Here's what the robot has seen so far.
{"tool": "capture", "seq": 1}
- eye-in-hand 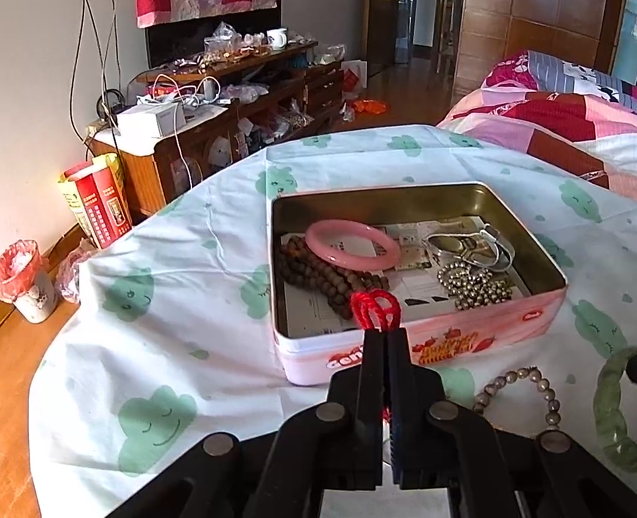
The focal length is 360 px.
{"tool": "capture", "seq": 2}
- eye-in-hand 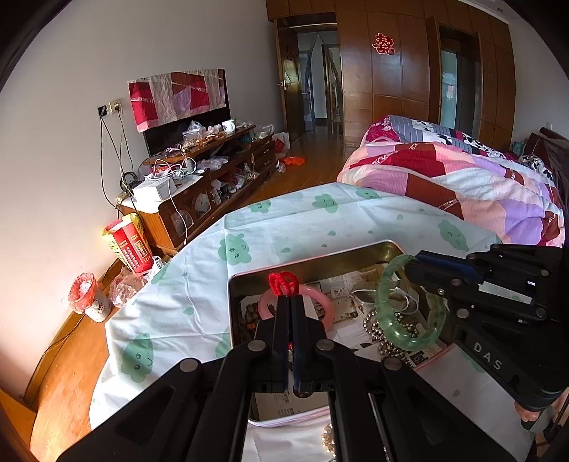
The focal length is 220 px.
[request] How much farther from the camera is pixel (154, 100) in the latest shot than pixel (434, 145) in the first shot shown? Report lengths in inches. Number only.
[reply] 19
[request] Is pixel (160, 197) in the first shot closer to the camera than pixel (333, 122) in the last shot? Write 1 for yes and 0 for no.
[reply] 1
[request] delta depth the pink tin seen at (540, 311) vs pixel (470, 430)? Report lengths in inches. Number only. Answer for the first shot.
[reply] 5
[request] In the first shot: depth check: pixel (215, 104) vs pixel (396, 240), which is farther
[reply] pixel (215, 104)
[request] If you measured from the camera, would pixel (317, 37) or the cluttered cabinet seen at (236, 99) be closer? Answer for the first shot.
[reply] cluttered cabinet seen at (236, 99)
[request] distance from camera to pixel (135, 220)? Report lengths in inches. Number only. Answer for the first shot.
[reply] 53
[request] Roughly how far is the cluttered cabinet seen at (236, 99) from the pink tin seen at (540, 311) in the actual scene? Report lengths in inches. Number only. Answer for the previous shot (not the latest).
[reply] 54
